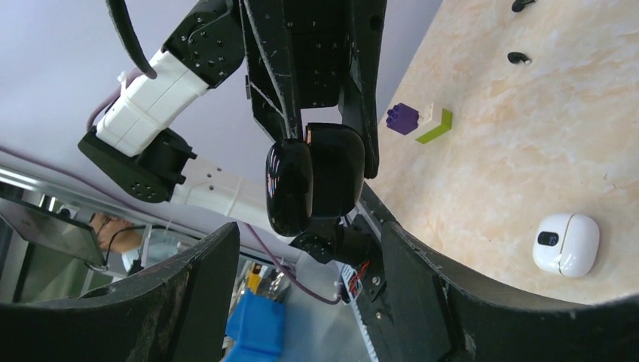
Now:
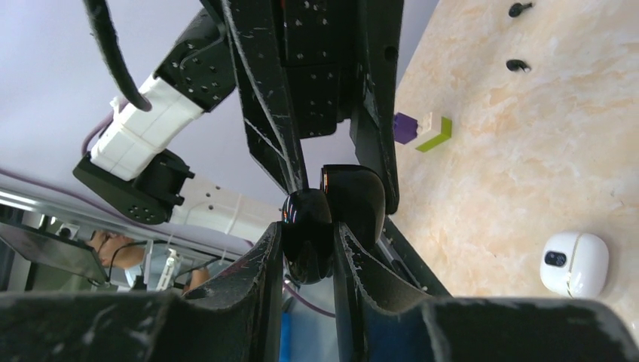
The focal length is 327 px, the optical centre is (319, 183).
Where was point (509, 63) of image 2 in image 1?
[510, 56]
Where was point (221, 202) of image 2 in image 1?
[221, 183]
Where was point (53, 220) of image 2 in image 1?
[53, 200]
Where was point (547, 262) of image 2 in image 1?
[540, 242]
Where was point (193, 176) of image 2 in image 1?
[195, 156]
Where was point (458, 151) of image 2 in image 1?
[457, 142]
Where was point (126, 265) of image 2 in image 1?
[124, 248]
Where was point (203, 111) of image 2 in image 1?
[208, 87]
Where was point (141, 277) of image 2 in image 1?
[138, 261]
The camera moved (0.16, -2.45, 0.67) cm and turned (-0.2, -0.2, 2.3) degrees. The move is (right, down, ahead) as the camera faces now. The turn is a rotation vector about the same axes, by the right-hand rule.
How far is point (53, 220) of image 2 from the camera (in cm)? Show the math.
Match in image 1: (53, 200)
Lens distortion: small
Without the rotation = (53, 200) rotated by (0.2, 0.2, -2.3) degrees = (56, 209)
Parallax in y = 209 − 220 = -11 px
Pixels from centre = 209 − 183 = 26 px
Depth = (focal length × move down − pixels from centre × move ahead) / parallax = (327 × (-2.45) − 26 × 0.67) / (-11) = (-801.15 − 17.42) / (-11) = -818.57 / (-11) = 74.4 cm
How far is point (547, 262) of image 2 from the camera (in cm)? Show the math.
Match in image 1: (540, 242)
Lens distortion: small
Without the rotation = (540, 242) rotated by (0.2, 0.2, -2.3) degrees = (544, 232)
Parallax in y = 232 − 262 = -30 px
Pixels from centre = 232 − 183 = 49 px
Depth = (focal length × move down − pixels from centre × move ahead) / parallax = (327 × (-2.45) − 49 × 0.67) / (-30) = (-801.15 − 32.83) / (-30) = -833.98 / (-30) = 27.8 cm
